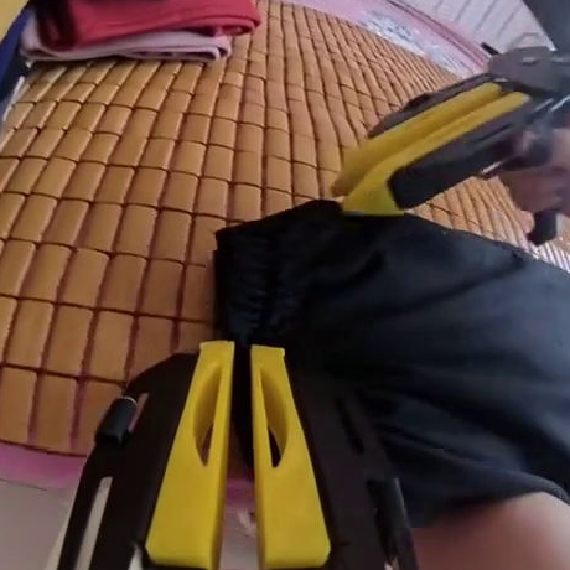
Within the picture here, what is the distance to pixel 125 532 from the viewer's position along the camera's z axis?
5.1cm

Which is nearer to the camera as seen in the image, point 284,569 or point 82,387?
point 284,569

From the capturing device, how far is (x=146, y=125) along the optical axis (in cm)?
31.6

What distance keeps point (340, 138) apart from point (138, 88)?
0.240 m

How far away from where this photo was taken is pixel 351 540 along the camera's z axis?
2.21 inches

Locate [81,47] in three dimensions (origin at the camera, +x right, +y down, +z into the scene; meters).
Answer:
(-0.210, -0.271, 0.297)

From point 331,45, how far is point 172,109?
44.7 centimetres

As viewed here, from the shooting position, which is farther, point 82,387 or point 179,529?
point 82,387

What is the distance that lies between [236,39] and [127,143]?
1.125 ft

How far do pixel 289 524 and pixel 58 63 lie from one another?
0.520 meters

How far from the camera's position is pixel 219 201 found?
29.0 cm

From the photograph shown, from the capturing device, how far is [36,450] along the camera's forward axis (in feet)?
0.517

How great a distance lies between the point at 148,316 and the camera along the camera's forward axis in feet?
0.718

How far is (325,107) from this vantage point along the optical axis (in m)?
0.446

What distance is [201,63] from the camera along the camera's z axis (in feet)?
1.376

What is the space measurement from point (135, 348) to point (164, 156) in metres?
0.185

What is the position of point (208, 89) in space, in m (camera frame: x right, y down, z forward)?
(-0.085, -0.237, 0.383)

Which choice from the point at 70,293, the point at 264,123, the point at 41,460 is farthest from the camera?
the point at 264,123

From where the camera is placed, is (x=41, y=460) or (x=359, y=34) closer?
(x=41, y=460)

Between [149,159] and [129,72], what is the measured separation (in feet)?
0.589

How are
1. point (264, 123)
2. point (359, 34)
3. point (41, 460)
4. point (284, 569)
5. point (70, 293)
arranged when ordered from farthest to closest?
1. point (359, 34)
2. point (264, 123)
3. point (70, 293)
4. point (41, 460)
5. point (284, 569)

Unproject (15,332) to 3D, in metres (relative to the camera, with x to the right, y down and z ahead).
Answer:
(-0.174, 0.025, 0.181)

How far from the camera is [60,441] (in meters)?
0.163
